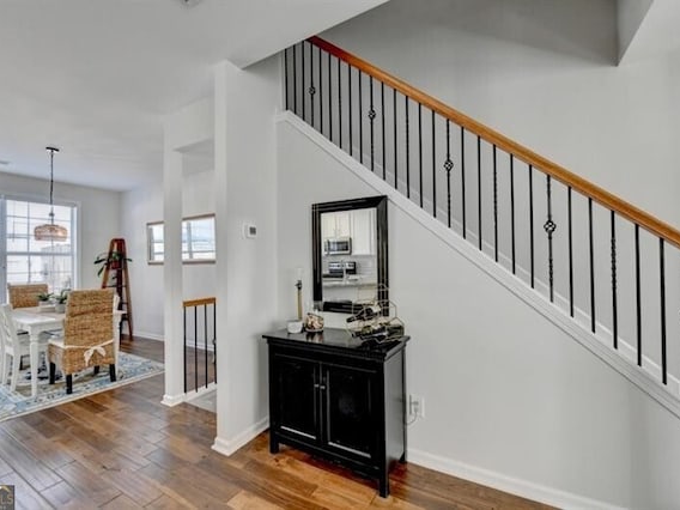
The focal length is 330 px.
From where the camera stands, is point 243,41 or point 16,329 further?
point 16,329

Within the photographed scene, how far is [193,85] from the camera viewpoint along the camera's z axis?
8.76 feet

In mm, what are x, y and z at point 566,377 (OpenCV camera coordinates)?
(1199, 653, 1834)

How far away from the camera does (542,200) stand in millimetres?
2714

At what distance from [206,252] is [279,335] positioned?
128 inches

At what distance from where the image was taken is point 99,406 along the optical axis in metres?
2.97

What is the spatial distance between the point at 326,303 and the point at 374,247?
1.95 ft

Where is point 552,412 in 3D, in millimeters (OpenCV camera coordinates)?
(1145, 853, 1865)

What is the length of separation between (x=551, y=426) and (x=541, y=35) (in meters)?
2.83

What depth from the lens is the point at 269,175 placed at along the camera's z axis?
9.03 ft

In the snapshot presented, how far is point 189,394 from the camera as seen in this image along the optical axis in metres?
3.28

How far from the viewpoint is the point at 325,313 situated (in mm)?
2575

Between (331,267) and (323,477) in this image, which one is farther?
(331,267)

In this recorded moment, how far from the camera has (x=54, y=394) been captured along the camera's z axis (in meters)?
3.17

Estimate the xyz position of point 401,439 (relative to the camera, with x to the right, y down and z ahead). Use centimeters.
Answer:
(39, 119, 216)

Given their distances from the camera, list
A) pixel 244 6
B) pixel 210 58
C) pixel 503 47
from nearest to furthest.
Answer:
pixel 244 6 < pixel 210 58 < pixel 503 47

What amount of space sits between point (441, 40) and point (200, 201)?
3.83 metres

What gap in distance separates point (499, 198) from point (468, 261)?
1084 millimetres

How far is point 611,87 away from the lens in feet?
8.27

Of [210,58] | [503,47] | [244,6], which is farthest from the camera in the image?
[503,47]

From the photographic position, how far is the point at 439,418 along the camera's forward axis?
2146mm

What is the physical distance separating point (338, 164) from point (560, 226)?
1.78m

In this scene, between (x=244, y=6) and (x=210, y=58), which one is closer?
(x=244, y=6)
